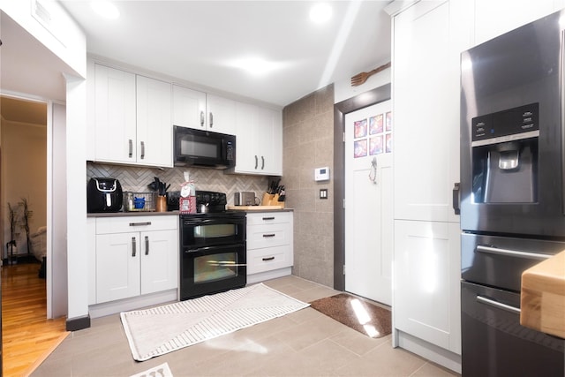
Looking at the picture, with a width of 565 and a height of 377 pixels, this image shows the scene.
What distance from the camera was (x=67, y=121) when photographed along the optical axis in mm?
2072

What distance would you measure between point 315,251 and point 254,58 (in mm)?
2258

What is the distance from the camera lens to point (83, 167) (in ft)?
6.96

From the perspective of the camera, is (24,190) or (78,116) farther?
(24,190)

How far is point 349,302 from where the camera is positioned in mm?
2629

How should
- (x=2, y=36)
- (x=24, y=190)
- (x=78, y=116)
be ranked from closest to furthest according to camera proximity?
(x=2, y=36) → (x=78, y=116) → (x=24, y=190)

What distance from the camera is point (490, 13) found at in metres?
1.35

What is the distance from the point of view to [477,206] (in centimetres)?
120

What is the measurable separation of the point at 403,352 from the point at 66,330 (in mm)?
2552

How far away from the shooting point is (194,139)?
9.89 ft

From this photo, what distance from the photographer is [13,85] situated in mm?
2178

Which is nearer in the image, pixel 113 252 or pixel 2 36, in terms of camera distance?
pixel 2 36

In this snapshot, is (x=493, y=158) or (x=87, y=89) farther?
(x=87, y=89)

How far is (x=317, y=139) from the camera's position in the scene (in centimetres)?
325

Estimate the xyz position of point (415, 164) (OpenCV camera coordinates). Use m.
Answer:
(0.86, -0.15, 1.69)

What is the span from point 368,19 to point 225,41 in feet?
3.85

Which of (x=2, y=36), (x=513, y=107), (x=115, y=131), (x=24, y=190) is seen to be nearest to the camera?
(x=513, y=107)

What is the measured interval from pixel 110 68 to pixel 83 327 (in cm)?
231

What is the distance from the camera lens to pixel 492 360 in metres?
1.12

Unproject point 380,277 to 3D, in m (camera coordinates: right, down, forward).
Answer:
(0.97, 0.89, 2.61)

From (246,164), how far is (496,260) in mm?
2787

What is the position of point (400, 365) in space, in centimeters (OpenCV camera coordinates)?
(74, 110, 164)

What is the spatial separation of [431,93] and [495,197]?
0.77 m
